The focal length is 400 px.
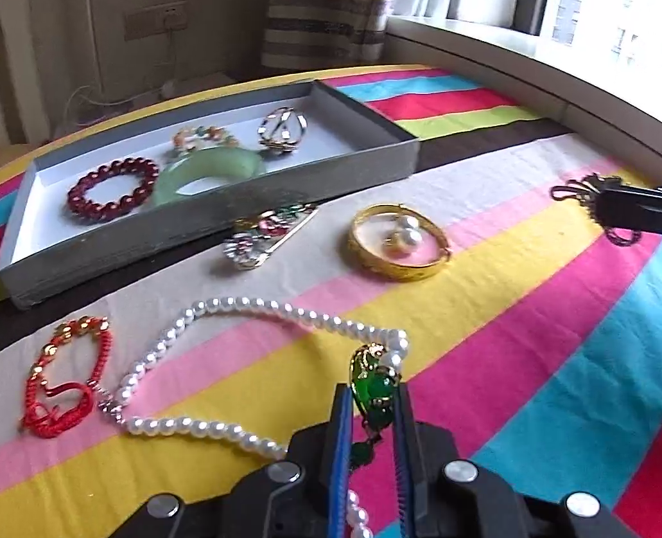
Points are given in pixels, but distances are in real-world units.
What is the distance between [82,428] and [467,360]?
0.179 meters

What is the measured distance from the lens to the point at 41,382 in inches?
5.92

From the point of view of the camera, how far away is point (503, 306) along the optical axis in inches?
7.70

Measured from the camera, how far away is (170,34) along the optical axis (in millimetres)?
899

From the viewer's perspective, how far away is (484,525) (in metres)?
0.056

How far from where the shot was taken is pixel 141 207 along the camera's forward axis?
0.254 m

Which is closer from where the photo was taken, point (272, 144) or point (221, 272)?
point (221, 272)

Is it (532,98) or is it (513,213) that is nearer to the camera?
(513,213)

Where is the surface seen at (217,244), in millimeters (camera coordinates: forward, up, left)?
(228, 15, 67)

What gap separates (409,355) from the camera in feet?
0.568

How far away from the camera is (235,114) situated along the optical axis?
35.7 centimetres

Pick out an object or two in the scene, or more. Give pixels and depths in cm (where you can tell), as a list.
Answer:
- pearl necklace (217, 304)
- striped bedspread (535, 339): 17.9 cm
- green pendant (372, 390): 11.7 cm

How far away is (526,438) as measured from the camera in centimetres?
14.0

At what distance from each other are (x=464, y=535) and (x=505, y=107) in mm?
515

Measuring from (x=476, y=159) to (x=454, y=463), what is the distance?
302 millimetres

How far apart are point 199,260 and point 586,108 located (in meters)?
0.480

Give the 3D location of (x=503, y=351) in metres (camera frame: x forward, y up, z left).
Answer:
(0.174, -0.039, -0.082)

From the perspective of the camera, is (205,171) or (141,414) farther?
(205,171)
